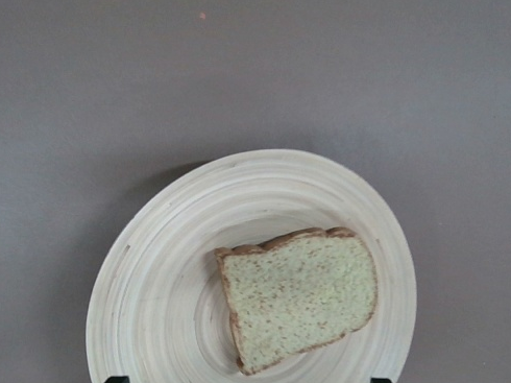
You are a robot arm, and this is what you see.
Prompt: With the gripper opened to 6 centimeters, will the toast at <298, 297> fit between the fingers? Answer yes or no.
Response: no

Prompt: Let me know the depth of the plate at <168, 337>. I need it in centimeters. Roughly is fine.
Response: 34 centimeters

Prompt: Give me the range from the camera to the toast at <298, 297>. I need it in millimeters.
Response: 360 millimeters

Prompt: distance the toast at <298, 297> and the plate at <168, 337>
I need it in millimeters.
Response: 117 millimeters

